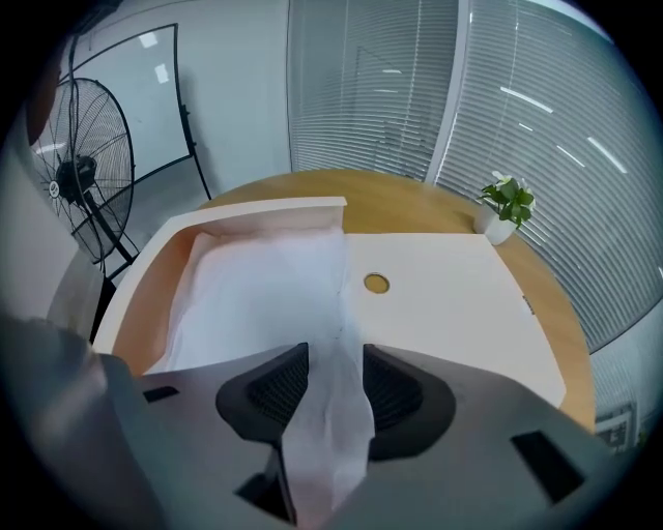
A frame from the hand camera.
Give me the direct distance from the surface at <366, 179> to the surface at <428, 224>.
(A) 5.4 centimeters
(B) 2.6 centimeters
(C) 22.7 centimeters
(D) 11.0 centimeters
(C) 22.7 centimeters

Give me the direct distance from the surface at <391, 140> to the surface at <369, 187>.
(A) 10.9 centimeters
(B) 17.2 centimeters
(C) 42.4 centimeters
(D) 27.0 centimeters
(C) 42.4 centimeters

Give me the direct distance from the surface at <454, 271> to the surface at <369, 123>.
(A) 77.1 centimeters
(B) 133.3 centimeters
(A) 77.1 centimeters

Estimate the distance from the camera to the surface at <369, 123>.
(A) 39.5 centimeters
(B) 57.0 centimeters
(B) 57.0 centimeters

